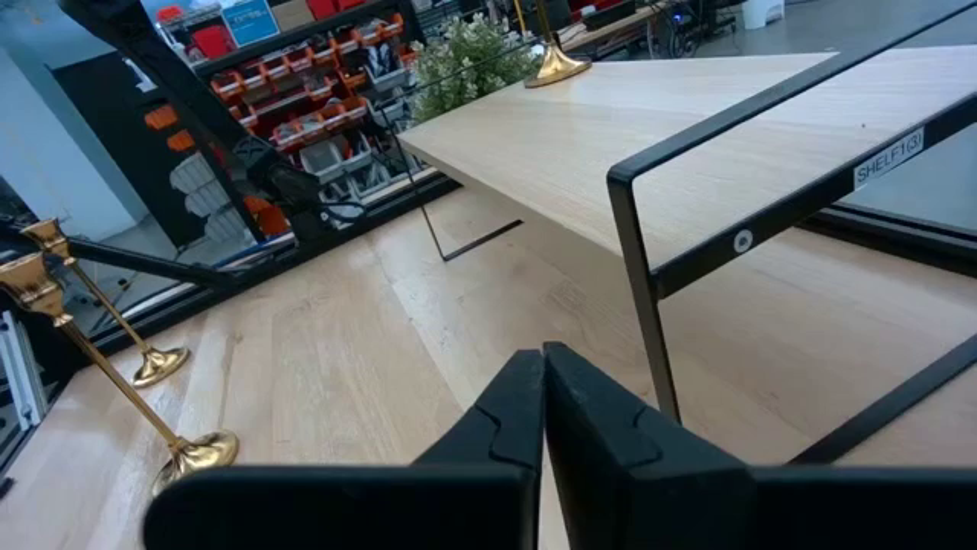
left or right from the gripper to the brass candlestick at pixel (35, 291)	Left
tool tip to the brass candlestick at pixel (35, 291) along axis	18.1 cm
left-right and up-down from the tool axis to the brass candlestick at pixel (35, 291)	Left: 29.0 cm, down: 5.7 cm
